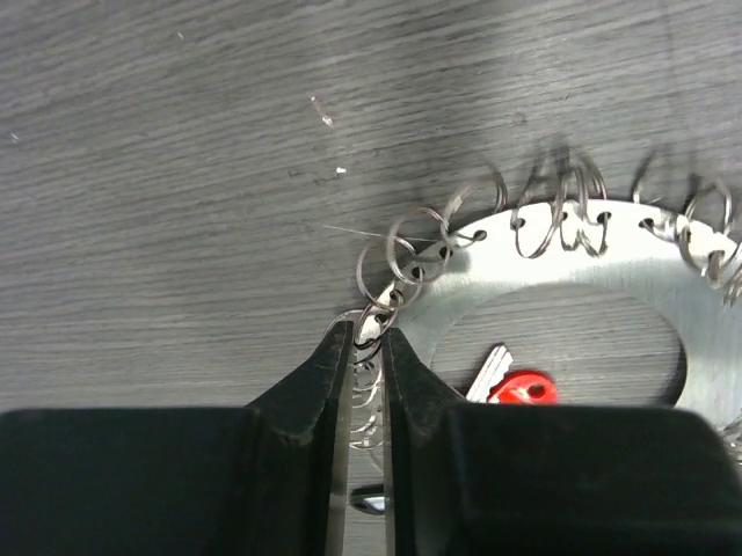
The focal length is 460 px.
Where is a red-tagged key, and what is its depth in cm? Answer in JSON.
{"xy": [524, 387], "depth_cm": 16.6}
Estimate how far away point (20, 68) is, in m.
0.130
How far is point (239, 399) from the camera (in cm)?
20.4
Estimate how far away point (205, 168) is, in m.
0.139
